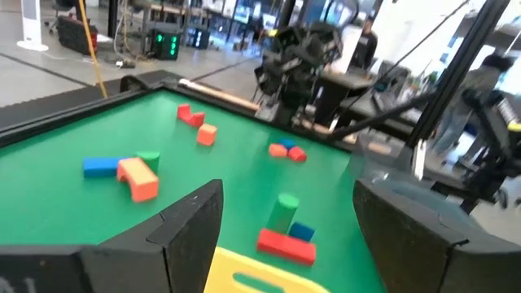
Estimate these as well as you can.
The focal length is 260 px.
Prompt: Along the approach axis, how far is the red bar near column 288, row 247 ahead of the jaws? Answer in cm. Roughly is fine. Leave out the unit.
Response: 18

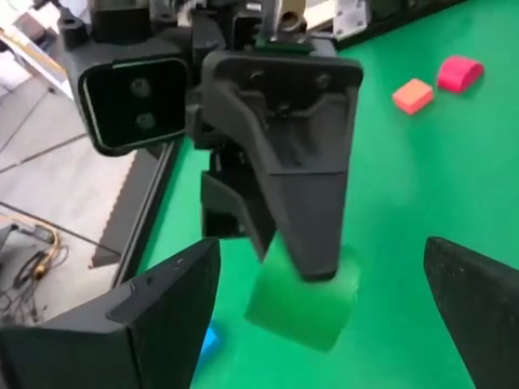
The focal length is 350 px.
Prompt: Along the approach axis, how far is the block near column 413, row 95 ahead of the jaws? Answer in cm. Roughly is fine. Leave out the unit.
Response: 30

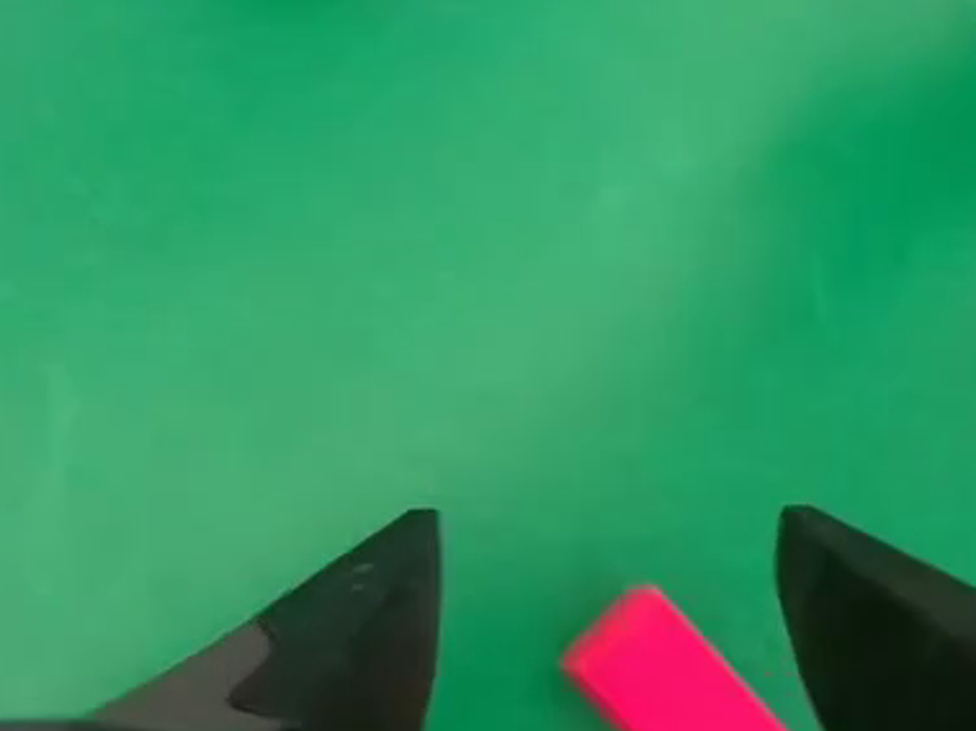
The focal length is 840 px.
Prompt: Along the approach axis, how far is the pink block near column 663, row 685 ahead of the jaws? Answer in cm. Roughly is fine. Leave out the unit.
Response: 5

